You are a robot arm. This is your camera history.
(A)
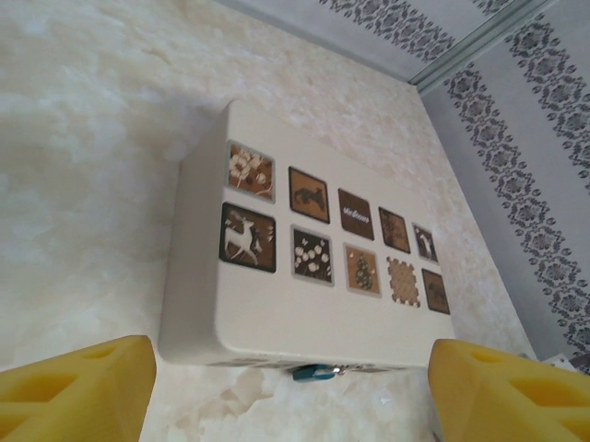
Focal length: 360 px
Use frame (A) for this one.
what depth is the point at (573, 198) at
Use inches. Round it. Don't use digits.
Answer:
Twenty-five inches.
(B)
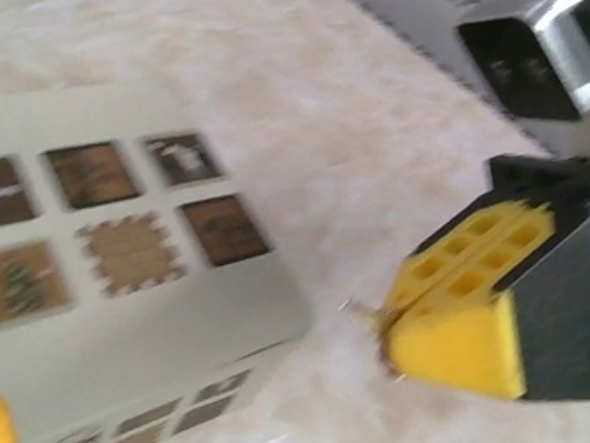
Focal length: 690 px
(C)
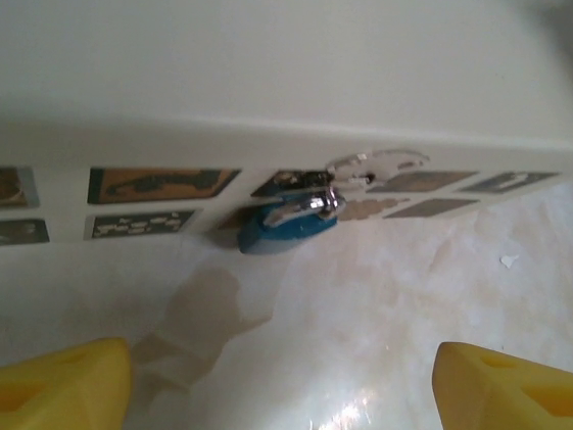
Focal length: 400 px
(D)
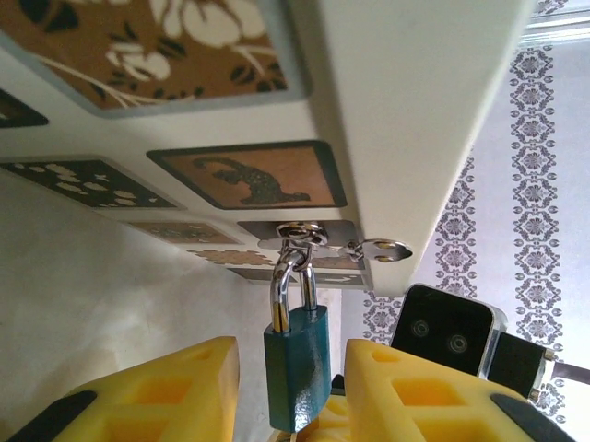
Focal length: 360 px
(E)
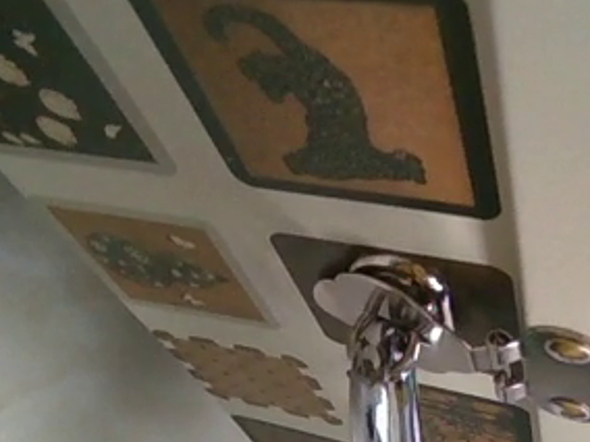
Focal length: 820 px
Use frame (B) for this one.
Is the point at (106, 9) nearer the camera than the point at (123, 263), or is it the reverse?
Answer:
The point at (123, 263).
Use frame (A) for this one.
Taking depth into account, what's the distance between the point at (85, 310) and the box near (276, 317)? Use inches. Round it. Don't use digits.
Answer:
Five inches.
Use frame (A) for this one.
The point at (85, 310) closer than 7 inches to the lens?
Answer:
Nope.
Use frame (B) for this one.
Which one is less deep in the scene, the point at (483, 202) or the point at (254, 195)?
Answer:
The point at (483, 202).
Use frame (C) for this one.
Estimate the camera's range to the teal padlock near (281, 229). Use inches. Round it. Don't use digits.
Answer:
Four inches.
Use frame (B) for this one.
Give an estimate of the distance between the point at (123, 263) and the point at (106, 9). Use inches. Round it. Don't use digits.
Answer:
Thirteen inches.
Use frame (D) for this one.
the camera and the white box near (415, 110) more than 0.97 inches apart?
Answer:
Yep.
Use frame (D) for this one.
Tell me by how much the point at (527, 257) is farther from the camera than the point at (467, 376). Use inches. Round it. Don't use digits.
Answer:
Twenty-two inches.
